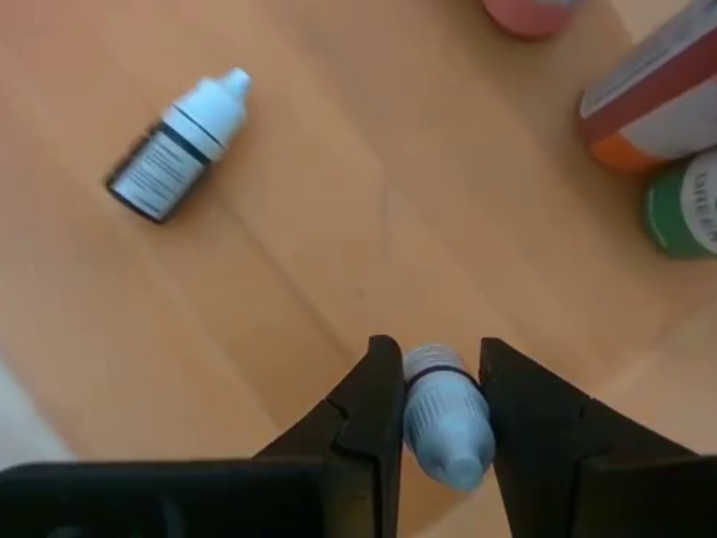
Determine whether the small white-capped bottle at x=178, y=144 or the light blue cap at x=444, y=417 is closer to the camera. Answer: The light blue cap, it seems.
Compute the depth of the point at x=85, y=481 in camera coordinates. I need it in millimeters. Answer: The camera is 37 mm from the point at x=85, y=481.
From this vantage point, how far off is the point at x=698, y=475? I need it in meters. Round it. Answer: The depth is 0.04 m.
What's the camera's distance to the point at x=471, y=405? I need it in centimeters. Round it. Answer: Estimated at 9 cm.
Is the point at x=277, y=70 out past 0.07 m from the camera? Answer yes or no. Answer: Yes.
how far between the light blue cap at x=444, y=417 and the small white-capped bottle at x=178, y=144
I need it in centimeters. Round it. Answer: Approximately 10 cm.
